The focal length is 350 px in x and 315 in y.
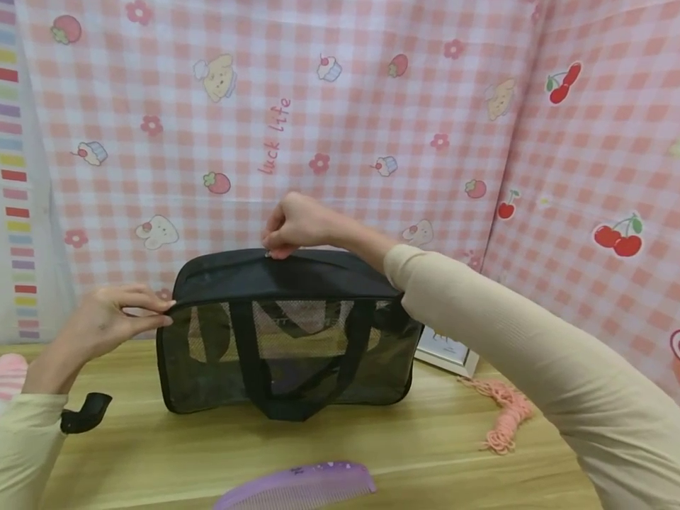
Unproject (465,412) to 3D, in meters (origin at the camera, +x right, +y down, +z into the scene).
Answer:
(0.198, 0.281, 0.592)

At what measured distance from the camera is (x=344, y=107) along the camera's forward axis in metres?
0.614

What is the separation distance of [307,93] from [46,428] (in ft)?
1.972

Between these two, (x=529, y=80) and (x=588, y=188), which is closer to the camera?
(x=588, y=188)

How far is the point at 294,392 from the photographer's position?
0.517 meters

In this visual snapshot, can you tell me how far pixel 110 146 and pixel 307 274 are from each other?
0.404m

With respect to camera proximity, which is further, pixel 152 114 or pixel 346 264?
pixel 152 114

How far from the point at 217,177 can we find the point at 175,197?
0.085 meters

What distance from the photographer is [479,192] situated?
2.451 feet

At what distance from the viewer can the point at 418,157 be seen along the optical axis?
0.689 metres

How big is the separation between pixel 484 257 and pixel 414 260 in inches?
22.35

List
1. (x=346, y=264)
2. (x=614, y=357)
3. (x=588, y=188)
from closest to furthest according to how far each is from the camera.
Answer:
(x=614, y=357)
(x=346, y=264)
(x=588, y=188)

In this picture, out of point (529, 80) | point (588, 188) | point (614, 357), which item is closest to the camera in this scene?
point (614, 357)

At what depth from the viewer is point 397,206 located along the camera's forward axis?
72.3 cm

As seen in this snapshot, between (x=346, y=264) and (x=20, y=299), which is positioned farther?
(x=20, y=299)

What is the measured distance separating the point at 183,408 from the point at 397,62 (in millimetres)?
701

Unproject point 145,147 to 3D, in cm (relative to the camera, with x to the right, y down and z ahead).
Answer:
(-31.9, -19.7, 55.2)

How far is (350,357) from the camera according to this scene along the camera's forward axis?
0.463 meters

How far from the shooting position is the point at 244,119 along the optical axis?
57.9 centimetres

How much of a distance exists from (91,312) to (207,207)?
0.317 metres

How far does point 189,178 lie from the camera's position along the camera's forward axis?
23.15 inches

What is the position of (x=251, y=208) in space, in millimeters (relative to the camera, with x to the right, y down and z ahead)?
(-164, -95, 637)

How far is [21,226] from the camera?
21.65 inches
